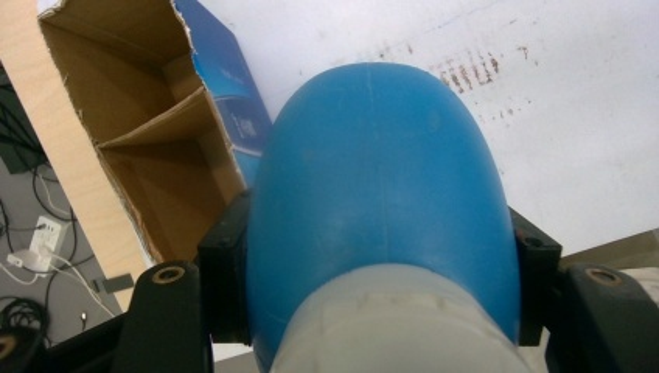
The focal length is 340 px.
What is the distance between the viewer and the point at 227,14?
1.272 feet

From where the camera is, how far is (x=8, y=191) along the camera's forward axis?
1.168 metres

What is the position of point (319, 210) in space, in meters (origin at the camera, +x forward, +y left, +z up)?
(0.072, 0.002, -0.005)

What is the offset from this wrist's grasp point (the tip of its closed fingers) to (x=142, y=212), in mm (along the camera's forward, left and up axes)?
(156, 160, -13)

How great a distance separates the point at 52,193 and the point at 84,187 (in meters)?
0.938

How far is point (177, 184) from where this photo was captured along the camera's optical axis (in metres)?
0.333

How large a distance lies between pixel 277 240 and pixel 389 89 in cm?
4.6

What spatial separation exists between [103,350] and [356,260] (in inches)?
2.09

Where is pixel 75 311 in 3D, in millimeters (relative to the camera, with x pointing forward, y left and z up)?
(1227, 935, -457)

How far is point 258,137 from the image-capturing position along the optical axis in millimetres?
321

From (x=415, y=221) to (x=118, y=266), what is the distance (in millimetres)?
519

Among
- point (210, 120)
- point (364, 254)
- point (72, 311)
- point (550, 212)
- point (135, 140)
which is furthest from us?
point (72, 311)

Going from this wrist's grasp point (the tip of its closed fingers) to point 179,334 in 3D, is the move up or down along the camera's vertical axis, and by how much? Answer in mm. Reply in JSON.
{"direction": "down", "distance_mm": 17}

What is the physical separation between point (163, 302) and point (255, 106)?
319 millimetres

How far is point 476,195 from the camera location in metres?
0.076

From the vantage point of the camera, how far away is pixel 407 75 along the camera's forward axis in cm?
9.0

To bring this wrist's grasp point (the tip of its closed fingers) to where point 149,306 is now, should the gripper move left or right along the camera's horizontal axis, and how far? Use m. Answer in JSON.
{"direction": "left", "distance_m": 0.042}

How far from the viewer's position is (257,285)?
7.5cm

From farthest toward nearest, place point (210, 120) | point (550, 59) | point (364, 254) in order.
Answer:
point (550, 59) → point (210, 120) → point (364, 254)

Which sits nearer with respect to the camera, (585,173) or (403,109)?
(403,109)

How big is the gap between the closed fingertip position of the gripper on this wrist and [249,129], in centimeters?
21.2

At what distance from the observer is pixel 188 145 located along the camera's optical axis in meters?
0.382

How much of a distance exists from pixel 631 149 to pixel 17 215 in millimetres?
1651

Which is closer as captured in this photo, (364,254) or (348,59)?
(364,254)

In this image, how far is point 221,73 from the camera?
282 mm

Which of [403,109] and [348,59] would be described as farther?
[348,59]

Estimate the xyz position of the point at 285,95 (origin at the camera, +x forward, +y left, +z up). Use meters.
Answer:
(0.396, 0.053, 0.107)
